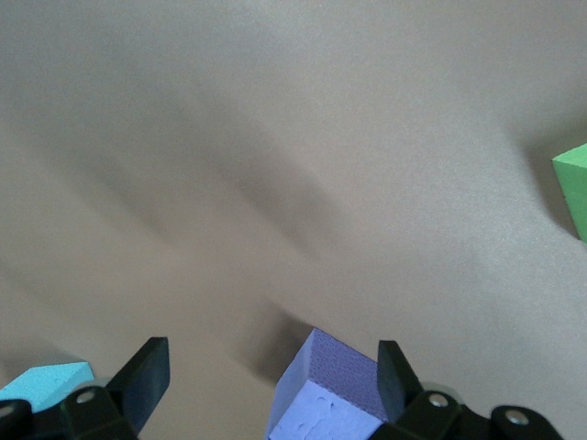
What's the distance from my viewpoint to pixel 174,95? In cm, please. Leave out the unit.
23.5
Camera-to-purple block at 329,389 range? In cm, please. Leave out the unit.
21.4
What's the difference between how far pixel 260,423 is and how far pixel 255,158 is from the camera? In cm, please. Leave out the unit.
5.7
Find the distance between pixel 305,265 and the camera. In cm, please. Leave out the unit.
25.4
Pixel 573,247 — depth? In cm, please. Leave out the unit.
22.7
